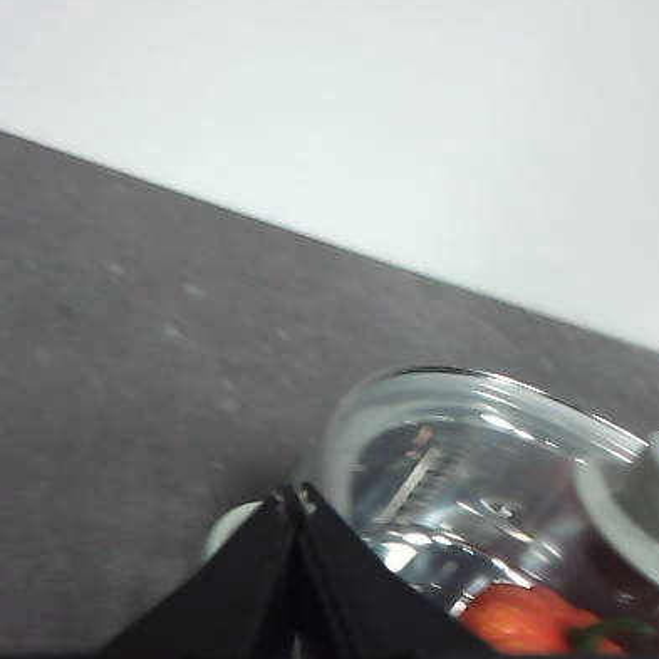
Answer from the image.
TCP correction for the pumpkin at <524, 616> = right by 3.6 in, then down by 5.1 in
fingers to the pumpkin at <524, 616> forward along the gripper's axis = 5.2 in
